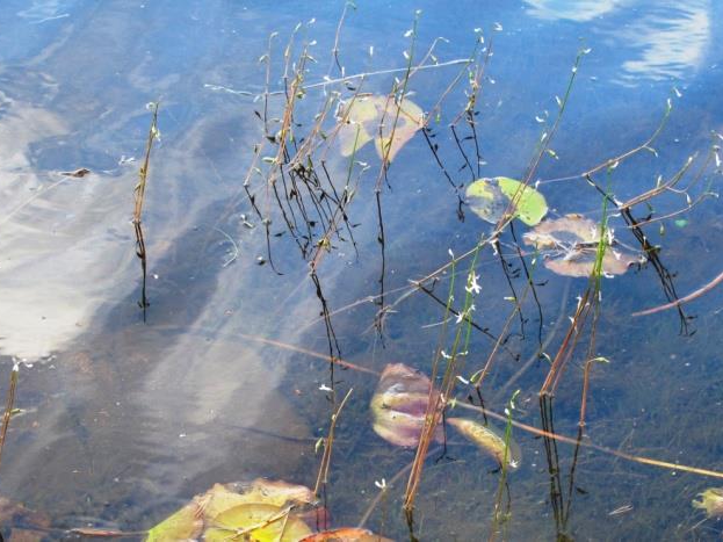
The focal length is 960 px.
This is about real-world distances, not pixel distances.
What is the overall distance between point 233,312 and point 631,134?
1.24 metres

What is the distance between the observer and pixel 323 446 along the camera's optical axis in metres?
1.76

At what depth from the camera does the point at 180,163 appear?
2448 millimetres

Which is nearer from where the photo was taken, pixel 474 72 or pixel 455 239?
pixel 455 239

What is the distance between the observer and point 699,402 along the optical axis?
1844 mm

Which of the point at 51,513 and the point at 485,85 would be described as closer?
the point at 51,513

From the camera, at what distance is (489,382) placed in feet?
6.23

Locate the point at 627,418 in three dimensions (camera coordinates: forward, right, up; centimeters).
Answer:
(181, 51, -28)

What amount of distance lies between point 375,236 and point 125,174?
645mm

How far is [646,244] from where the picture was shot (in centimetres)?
222

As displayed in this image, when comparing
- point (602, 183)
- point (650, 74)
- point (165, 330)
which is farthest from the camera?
point (650, 74)

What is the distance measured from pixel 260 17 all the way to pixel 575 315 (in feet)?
5.18

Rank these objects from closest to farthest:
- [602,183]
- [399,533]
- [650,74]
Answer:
[399,533] < [602,183] < [650,74]

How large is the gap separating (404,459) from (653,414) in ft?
1.62

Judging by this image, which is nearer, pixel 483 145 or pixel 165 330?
pixel 165 330

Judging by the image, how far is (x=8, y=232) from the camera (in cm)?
223

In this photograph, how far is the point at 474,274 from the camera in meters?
2.12

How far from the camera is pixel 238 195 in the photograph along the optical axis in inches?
92.9

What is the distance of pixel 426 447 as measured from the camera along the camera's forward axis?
1.71 m

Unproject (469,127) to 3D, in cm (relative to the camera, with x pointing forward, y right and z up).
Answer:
(260, 29, 39)

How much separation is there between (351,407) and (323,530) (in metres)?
0.28

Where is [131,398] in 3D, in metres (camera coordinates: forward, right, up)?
(1.85, -0.43, -0.24)

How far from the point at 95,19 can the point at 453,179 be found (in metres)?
1.33
